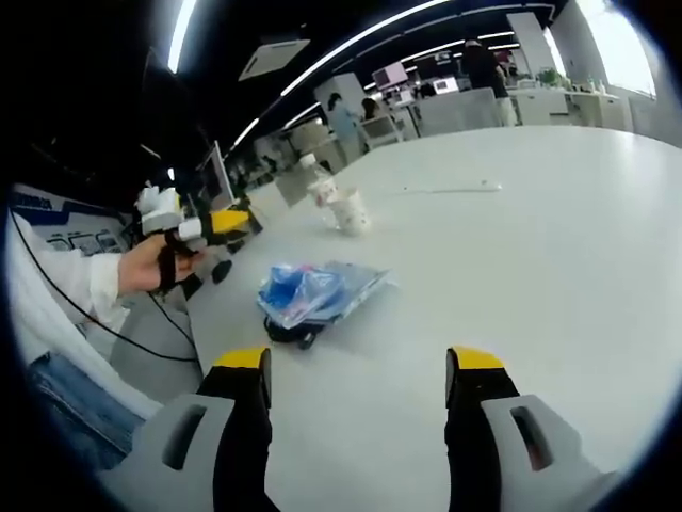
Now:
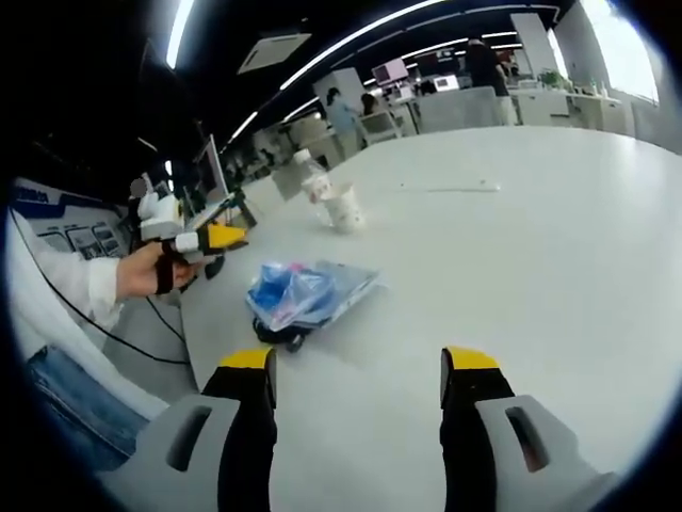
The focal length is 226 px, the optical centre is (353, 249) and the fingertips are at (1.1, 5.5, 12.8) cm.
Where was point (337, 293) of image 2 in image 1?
[346, 292]
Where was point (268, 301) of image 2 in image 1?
[279, 300]
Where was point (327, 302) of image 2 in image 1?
[338, 300]
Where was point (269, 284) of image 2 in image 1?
[279, 284]
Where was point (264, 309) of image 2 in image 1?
[276, 309]
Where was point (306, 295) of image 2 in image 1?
[317, 293]
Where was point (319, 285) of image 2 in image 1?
[330, 282]
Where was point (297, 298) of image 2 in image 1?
[309, 295]
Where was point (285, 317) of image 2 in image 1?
[297, 314]
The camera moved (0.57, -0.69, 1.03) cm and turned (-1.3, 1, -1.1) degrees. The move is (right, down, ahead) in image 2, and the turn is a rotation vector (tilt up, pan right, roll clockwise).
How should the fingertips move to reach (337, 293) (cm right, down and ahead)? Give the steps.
Same point in image 1: (346, 292)
Lens distortion: small
Without the rotation = (346, 292) rotated by (1.3, -1, 1.1) degrees = (341, 287)
Parallax in y = 287 - 293 = -6 px, too small to triangulate
Depth by eye ≈ 27.1 cm
Right of the camera = (x - centre x) × depth / focal length = (337 - 353) × 27.1 / 226 = -1.9 cm
Down from the camera = (y - centre y) × depth / focal length = (293 - 249) × 27.1 / 226 = 5.3 cm
From the fingertips = (right, down, depth) - fingertips = (-1.9, 5.3, 27.1) - (1.1, 5.5, 12.8) = (-3.0, -0.2, 14.3) cm
Between the fingers? no
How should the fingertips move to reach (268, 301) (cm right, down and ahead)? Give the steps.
Same point in image 1: (279, 300)
Lens distortion: small
Without the rotation = (279, 300) rotated by (1.3, -1, 1.1) degrees = (274, 293)
Parallax in y = 293 - 301 = -8 px, too small to triangulate
Depth by eye ≈ 28.9 cm
Right of the camera ≈ -11.7 cm
Down from the camera ≈ 7.2 cm
From the fingertips = (right, down, depth) - fingertips = (-11.7, 7.2, 28.9) - (1.1, 5.5, 12.8) = (-12.8, 1.7, 16.1) cm
Between the fingers? no
